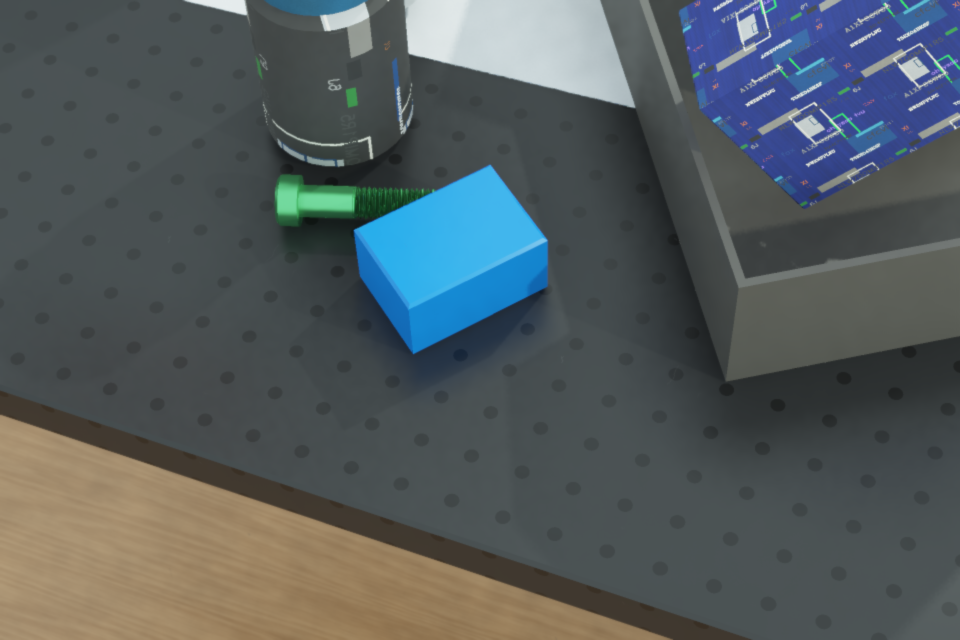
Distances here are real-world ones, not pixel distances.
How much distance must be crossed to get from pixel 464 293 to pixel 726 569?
0.172 m

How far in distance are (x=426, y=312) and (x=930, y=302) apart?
22.6 cm

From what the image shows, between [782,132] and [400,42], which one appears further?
[400,42]

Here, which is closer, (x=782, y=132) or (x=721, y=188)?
(x=782, y=132)

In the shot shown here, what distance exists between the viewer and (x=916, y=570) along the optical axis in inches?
33.91

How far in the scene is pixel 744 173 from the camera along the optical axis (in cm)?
97.9

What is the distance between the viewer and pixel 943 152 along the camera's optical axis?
3.225 feet

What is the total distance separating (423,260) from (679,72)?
0.630 feet

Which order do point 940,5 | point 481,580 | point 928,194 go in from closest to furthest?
point 940,5
point 928,194
point 481,580

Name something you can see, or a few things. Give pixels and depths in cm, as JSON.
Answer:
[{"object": "block", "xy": [452, 258], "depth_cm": 91.1}]

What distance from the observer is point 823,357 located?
3.008 ft

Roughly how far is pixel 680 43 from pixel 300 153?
205mm

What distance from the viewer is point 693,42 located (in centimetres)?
87.5

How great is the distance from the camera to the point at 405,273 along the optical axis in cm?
90.7

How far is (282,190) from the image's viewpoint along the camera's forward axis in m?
0.955

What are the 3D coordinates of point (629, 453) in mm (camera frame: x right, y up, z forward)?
(67, -60, 897)

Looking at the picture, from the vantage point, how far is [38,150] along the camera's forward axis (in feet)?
3.294

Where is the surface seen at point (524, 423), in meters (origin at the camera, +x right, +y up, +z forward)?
(0.020, -0.047, 0.908)
